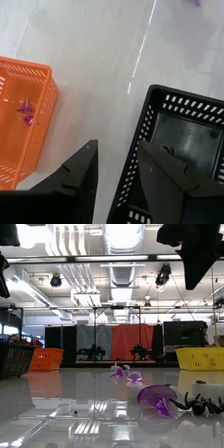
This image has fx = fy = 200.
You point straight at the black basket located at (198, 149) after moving 108 millimeters to the right and 67 millimeters down.
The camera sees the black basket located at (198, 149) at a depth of 242 millimeters.
